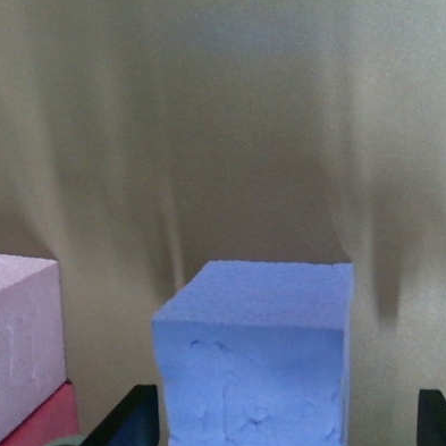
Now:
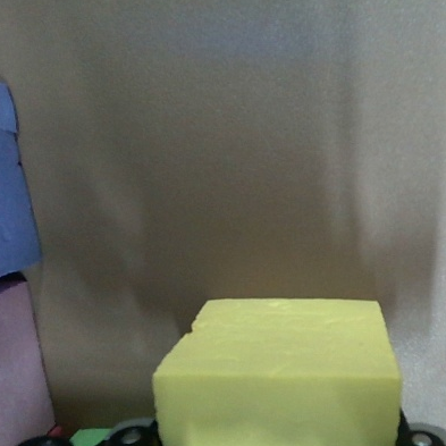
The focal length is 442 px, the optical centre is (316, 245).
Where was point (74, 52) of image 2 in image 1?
[415, 244]
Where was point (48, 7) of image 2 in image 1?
[401, 210]
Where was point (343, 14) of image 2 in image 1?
out of view
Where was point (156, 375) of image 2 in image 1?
moved
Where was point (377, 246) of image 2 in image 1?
out of view
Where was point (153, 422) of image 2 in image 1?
on the gripper
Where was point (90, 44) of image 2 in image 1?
[429, 239]
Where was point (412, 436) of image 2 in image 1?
on the gripper
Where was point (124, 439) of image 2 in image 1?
on the gripper
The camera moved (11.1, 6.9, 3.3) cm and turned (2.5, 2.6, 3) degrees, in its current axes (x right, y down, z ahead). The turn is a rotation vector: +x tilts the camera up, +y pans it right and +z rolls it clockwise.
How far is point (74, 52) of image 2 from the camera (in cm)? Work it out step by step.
Match in image 1: (415, 244)
Lens distortion: small
With the camera's turn undone = (415, 244) rotated by (-2.5, -2.6, -3) degrees = (395, 259)
Shift in x = 395 − 74 = 321 px
Pixels from centre = 395 − 316 = 79 px
Depth = (focal length × move right − pixels from centre × move ahead) ÷ shift = (442 × 11.1 − 79 × 3.3) ÷ 321 = (4906.2 − 260.7) ÷ 321 = 4645.5 ÷ 321 = 14.5 cm
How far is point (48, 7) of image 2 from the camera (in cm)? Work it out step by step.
Match in image 1: (401, 210)
Lens distortion: small
With the camera's turn undone = (401, 210) rotated by (-2.5, -2.6, -3) degrees = (379, 226)
Shift in x = 379 − 48 = 331 px
Pixels from centre = 379 − 316 = 63 px
Depth = (focal length × move right − pixels from centre × move ahead) ÷ shift = (442 × 11.1 − 63 × 3.3) ÷ 331 = (4906.2 − 207.9) ÷ 331 = 4698.3 ÷ 331 = 14.2 cm
